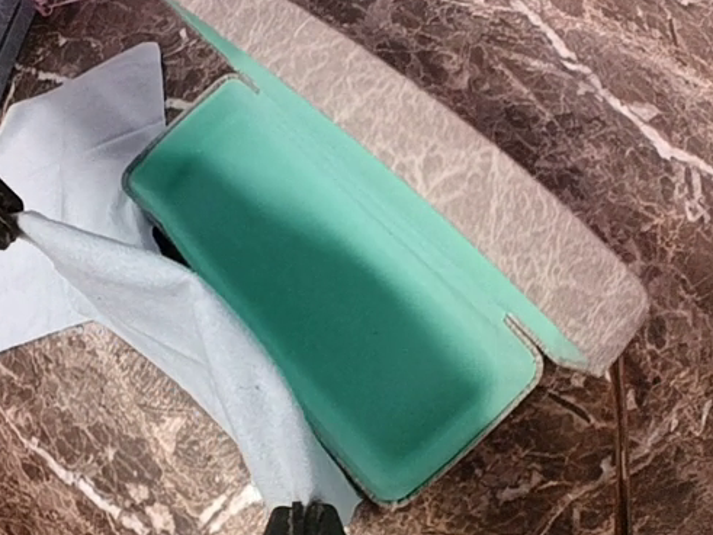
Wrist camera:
range to the point at (x=150, y=69):
217 mm
the point at (x=58, y=105) vs the point at (x=583, y=361) depth delta:
145 mm
nearest pick (the point at (x=481, y=244), the point at (x=485, y=356)):
The point at (x=481, y=244)
